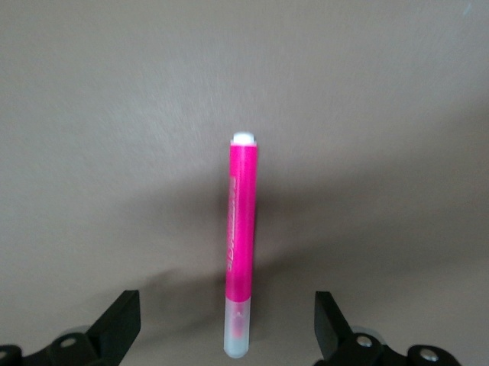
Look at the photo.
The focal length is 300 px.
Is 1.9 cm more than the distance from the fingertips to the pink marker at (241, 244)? No
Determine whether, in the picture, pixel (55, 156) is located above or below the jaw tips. Above
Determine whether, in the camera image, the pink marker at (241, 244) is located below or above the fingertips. Above
